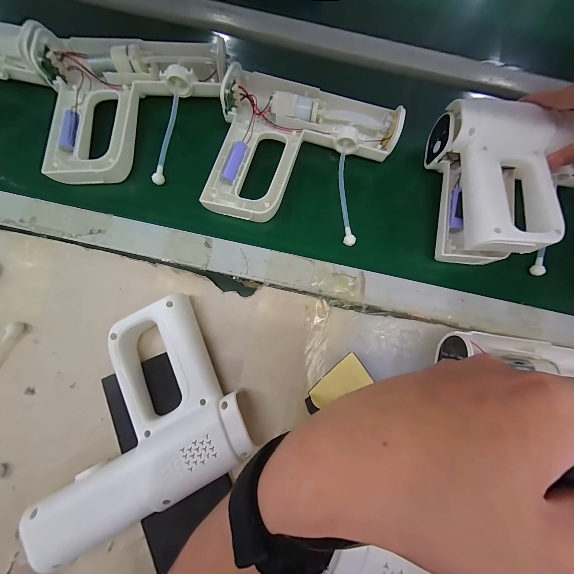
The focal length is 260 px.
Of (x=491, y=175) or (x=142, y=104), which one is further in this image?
(x=142, y=104)

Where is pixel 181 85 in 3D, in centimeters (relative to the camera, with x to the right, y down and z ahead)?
(-13.1, -24.9, 31.8)

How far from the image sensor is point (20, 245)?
0.298 meters

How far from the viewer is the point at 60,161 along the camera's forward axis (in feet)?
0.970

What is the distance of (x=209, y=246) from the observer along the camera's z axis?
30.9 centimetres

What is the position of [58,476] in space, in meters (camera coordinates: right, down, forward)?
(-0.234, 0.194, 0.264)

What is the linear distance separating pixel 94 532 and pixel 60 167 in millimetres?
371

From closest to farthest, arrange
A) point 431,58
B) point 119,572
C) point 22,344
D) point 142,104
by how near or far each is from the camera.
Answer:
point 119,572 → point 22,344 → point 142,104 → point 431,58

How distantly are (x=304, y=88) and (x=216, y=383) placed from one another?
1.199ft

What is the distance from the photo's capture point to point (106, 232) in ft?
1.006

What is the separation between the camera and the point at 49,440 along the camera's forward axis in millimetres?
271

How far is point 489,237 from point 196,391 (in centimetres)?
32.5

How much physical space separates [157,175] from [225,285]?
0.524ft

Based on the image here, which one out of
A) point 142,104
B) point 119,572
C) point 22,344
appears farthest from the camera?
point 142,104

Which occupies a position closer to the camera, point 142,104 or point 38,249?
point 38,249

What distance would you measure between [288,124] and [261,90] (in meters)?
0.058

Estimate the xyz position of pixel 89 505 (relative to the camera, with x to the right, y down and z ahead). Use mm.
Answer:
(-171, 189, 223)

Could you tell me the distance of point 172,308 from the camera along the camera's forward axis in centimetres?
27.0

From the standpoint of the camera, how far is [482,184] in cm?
26.1

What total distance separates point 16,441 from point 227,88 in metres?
0.446

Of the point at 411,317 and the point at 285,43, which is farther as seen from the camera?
the point at 285,43

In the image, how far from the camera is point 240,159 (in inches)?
12.10

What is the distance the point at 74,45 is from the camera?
31.5cm
